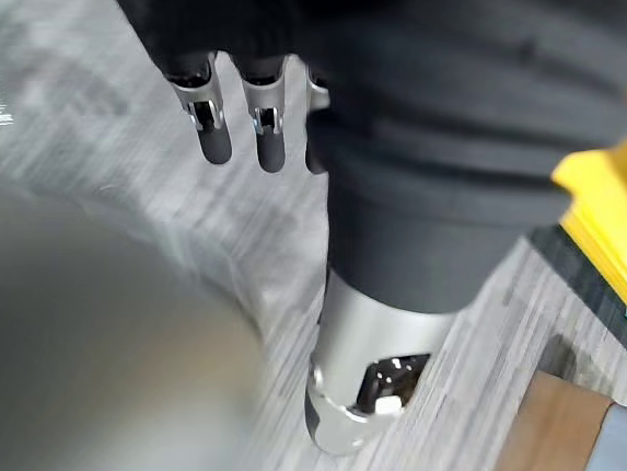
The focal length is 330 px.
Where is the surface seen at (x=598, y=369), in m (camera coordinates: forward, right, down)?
(0.951, 0.825, 0.389)

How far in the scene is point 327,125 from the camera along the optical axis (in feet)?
0.227

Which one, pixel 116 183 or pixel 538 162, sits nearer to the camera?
pixel 538 162

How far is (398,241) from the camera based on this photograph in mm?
68

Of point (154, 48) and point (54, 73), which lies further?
point (54, 73)

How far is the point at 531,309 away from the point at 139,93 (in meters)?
0.973

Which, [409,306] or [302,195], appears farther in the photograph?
[302,195]

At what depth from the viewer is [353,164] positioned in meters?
0.064

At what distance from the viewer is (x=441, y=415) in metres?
0.707

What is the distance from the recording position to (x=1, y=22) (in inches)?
21.76

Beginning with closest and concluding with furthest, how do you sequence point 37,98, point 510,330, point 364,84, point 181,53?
1. point 364,84
2. point 181,53
3. point 37,98
4. point 510,330

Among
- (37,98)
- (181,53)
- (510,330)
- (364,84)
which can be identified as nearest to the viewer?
(364,84)

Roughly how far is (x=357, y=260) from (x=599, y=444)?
105.2 cm

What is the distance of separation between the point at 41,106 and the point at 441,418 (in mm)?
968

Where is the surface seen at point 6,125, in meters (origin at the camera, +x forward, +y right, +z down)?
(0.545, -0.504, -0.180)

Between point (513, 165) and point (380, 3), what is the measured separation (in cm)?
3.5

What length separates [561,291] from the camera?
33.73 inches

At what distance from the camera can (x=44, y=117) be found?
561 mm

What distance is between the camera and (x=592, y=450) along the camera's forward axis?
75.0 cm

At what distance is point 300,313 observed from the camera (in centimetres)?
57.8

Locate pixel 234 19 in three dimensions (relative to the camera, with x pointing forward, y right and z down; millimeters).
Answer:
(65, -15, -41)

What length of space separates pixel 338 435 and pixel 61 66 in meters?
0.732

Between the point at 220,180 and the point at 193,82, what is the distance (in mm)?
474
